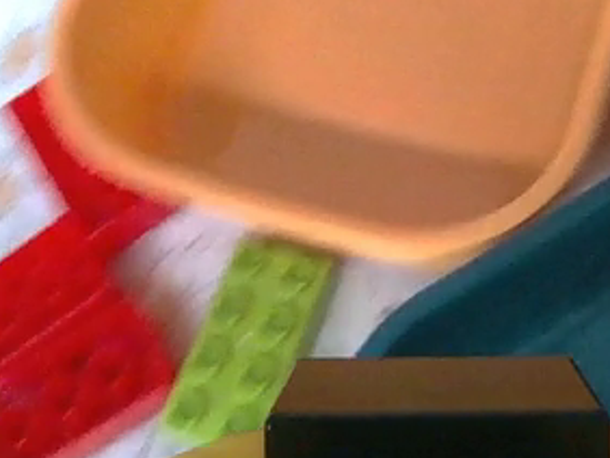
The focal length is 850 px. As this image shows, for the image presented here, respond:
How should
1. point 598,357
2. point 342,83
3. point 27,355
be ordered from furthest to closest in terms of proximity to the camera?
point 342,83 > point 27,355 > point 598,357

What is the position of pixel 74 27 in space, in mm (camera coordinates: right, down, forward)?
(-68, -61, 260)

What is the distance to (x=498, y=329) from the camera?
0.820 feet

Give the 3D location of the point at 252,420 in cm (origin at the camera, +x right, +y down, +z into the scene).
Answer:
(-1.4, 5.5, 25.6)

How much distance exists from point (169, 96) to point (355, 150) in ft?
0.23

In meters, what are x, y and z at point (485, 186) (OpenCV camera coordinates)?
(0.061, -0.014, 0.278)

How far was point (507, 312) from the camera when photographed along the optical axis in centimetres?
24.2

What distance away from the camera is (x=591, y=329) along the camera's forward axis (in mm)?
254

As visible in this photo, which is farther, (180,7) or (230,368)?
(180,7)

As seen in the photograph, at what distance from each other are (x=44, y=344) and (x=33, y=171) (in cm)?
7.6

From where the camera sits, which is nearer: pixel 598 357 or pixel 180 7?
pixel 598 357

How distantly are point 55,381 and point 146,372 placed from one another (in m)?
0.03

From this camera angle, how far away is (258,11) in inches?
12.48

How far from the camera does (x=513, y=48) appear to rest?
0.29 m

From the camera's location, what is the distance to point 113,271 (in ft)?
0.98

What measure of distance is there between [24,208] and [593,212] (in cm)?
20.5

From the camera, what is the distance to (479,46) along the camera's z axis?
11.57 inches

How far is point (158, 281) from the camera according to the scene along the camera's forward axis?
0.30 meters

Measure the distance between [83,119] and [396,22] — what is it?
120 mm

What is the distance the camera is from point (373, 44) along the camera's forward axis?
0.30m

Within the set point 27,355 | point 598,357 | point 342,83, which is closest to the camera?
point 598,357

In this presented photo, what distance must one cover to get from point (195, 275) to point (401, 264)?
0.07 m

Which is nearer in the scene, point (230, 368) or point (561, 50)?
point (230, 368)
